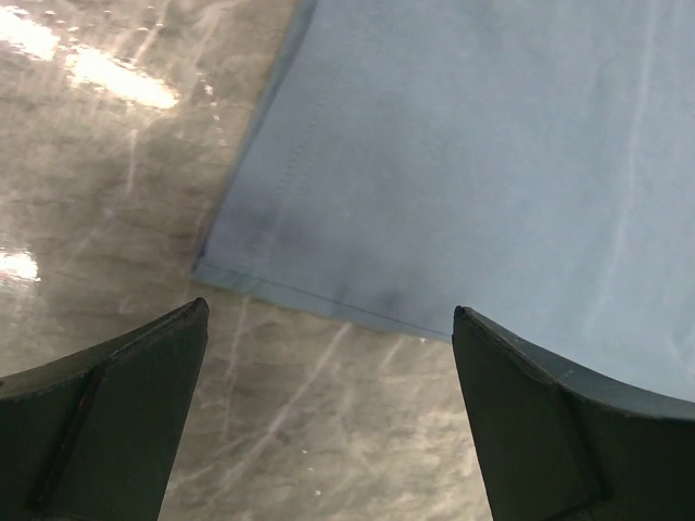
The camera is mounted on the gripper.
depth of the surface at 308,17	151 millimeters
lens-to-surface at 88,287 distance	140 millimeters
the surface at 149,223 camera range	144 millimeters
the surface at 121,496 depth from viewpoint	94 millimeters
depth excess of the surface at 518,96 over the surface at 530,458	115 millimeters
the surface at 77,478 camera distance	79 millimeters
